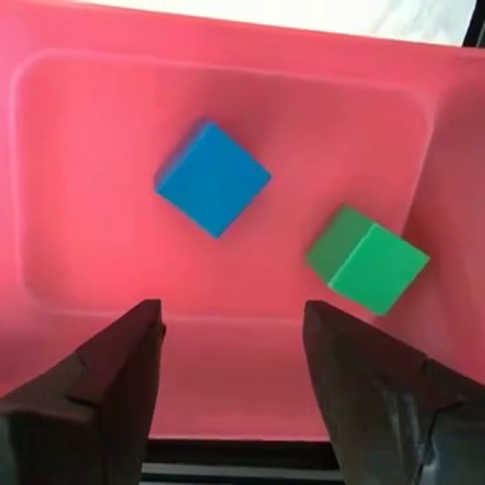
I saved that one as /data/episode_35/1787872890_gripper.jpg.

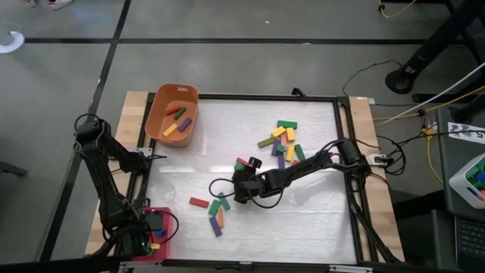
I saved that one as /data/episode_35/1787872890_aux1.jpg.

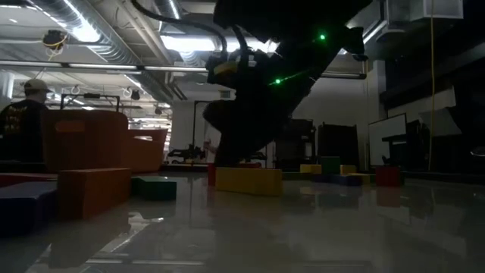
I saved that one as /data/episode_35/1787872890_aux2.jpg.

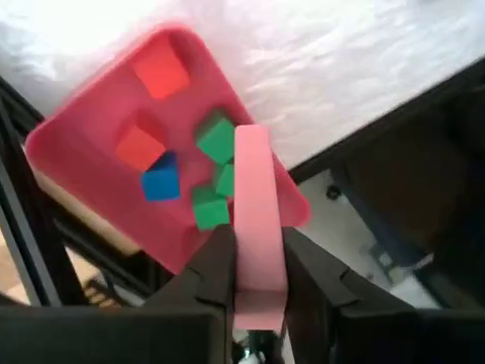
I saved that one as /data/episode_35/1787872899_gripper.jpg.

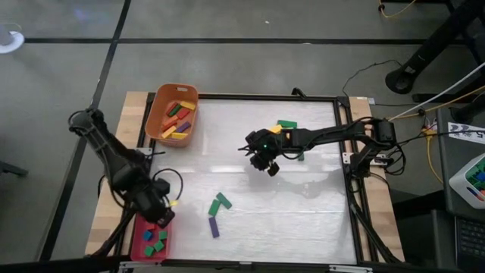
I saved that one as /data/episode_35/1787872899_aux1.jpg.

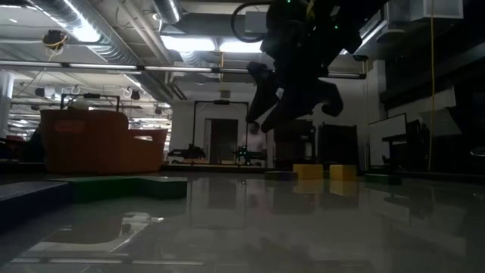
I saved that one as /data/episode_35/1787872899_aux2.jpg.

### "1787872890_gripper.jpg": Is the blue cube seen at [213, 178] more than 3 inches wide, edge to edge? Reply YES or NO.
NO.

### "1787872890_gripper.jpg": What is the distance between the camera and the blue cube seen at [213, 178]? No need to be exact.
6 inches or so.

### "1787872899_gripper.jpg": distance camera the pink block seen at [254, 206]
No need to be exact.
The camera is 4 inches from the pink block seen at [254, 206].

